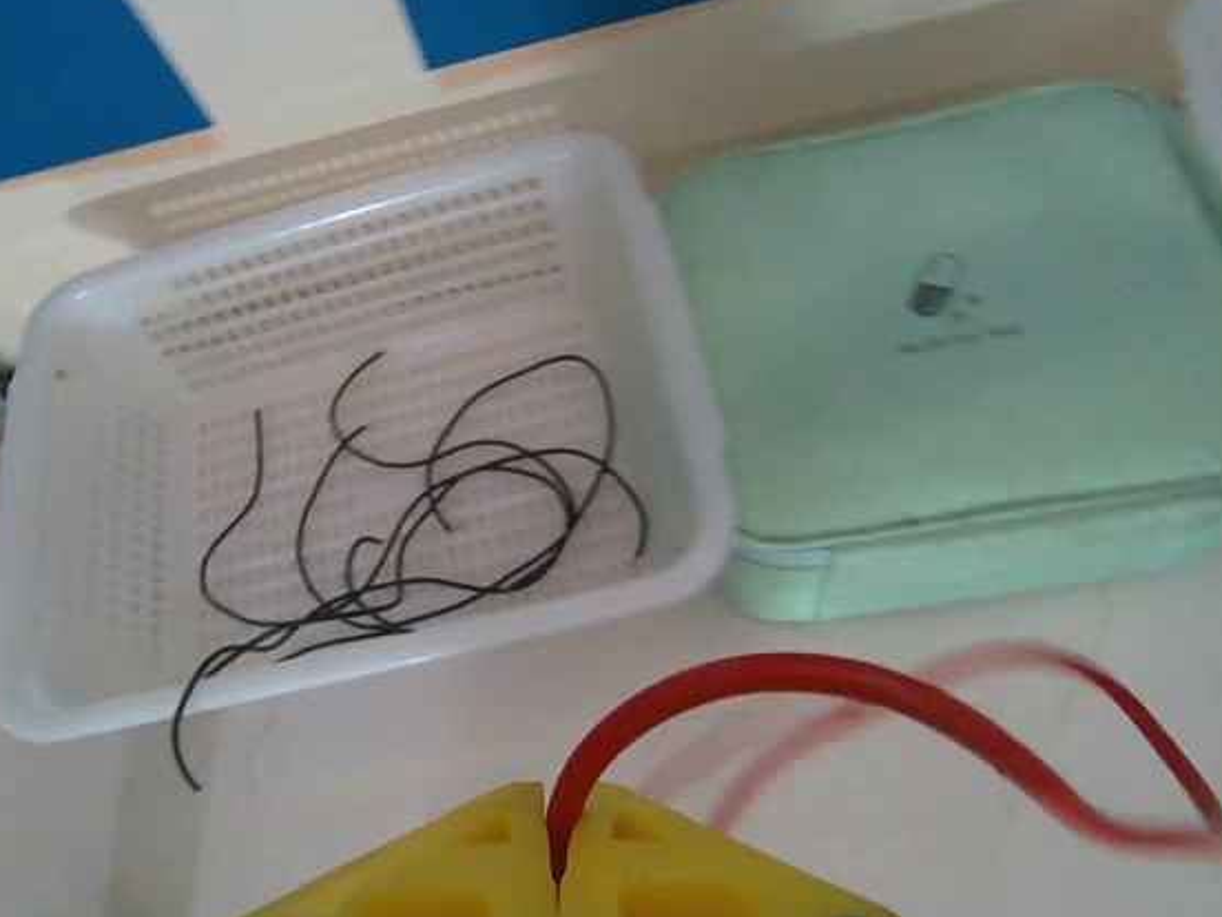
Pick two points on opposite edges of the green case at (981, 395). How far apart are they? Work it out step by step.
Physical size ≈ 23.9 cm
Endpoints: (939, 113), (1011, 591)
Apparent size = √((1011 − 939)² + (591 − 113)²) = 483 px
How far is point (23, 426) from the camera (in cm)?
45.1
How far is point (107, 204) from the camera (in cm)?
52.6
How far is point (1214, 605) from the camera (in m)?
0.402
